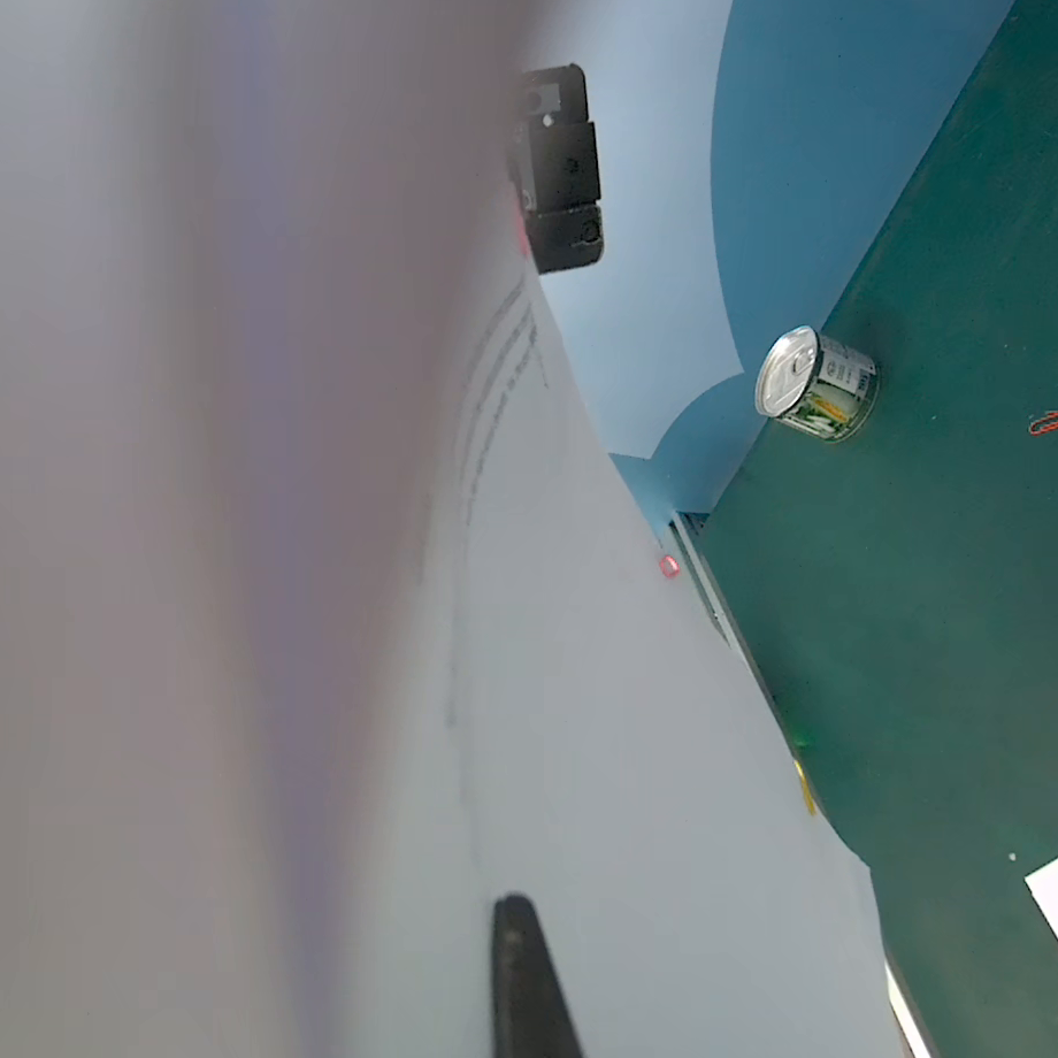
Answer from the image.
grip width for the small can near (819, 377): 9 cm
